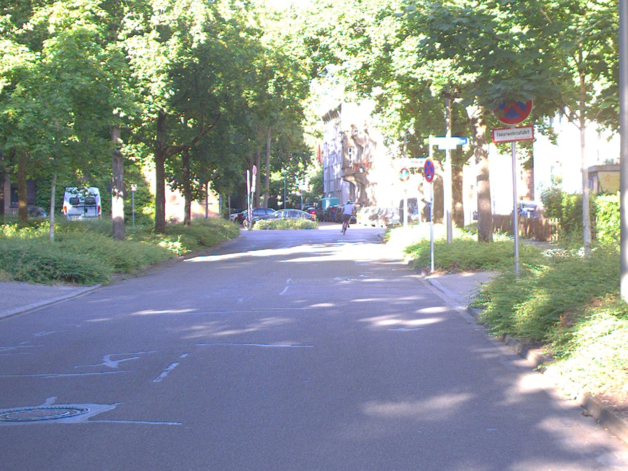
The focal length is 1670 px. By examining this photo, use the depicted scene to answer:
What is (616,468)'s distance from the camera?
9987mm

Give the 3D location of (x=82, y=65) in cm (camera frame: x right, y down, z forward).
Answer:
(-530, -386, 3841)

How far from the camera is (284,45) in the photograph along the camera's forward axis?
190ft

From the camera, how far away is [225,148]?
70409 millimetres

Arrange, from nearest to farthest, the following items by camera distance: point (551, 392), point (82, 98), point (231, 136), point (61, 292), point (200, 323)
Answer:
point (551, 392) → point (200, 323) → point (61, 292) → point (82, 98) → point (231, 136)

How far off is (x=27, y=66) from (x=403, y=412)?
2789 centimetres

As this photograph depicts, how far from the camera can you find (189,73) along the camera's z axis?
59451mm

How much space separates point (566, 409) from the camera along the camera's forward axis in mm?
12731

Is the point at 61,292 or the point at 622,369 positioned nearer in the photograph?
the point at 622,369

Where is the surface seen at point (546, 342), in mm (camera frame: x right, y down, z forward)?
(2467, 1123, 17660)

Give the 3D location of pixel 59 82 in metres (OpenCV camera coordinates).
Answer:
(-5.99, -3.58, 39.62)

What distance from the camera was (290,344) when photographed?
61.7 ft

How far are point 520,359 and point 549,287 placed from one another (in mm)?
2712

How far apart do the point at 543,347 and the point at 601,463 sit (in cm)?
722

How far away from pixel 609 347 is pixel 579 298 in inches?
148

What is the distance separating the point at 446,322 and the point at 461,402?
353 inches

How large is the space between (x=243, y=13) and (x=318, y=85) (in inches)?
157

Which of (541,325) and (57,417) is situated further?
(541,325)

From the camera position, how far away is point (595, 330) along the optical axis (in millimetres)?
14456

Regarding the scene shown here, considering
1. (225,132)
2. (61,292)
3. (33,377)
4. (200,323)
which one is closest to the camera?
(33,377)

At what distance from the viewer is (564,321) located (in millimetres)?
17442

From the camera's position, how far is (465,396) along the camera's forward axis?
44.9 ft

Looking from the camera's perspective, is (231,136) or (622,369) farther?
(231,136)
